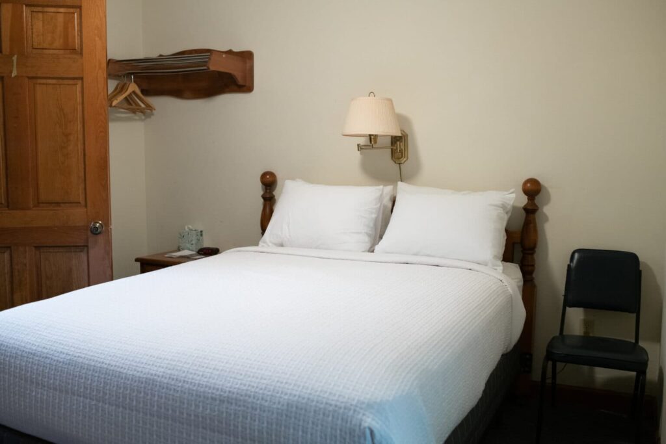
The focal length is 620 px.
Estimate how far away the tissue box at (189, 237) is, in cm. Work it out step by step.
Endpoints: (191, 226), (191, 251)
Physical span ≈ 16.0 cm
Apparent span = 251 − 226 = 25 px
Distance = focal length × physical span / apparent span = 620 × 16.0 / 25 = 396.8 cm
